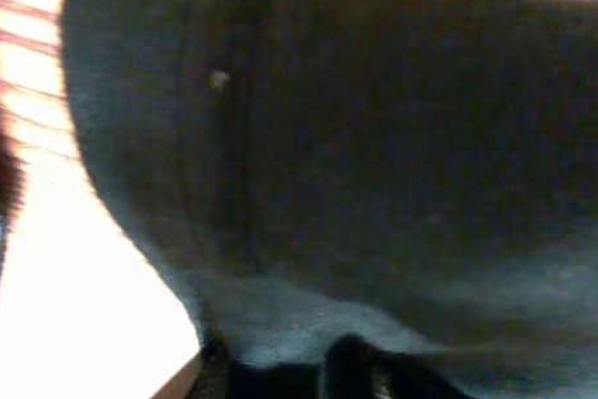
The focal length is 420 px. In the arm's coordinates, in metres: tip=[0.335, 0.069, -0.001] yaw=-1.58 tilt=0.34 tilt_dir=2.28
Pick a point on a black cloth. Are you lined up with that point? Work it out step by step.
Black cloth: at (399, 161)
Spot straight below the gripper: (300, 351)
Gap right in the picture ≈ 0.015 m
Gap up in the picture ≈ 0.051 m
Picture right, in the arm's axes = (cos(yaw), sin(yaw)) = (cos(-1.58), sin(-1.58)) = (-0.009, -1.000)
Picture up, in the arm's axes = (-sin(yaw), cos(yaw)) = (1.000, -0.009)
Move = gap right × picture right + gap up × picture up = 0.015 × (-0.009, -1.000) + 0.051 × (1.000, -0.009) = (0.051, -0.015) m
Goal = tip + move = (0.335, 0.069) + (0.051, -0.015) = (0.386, 0.054) m
Length of the move = √(0.051² + (-0.015)²) = 0.053 m
Lined up (within 0.02 m)? 0.053 ≥ 0.02, so no
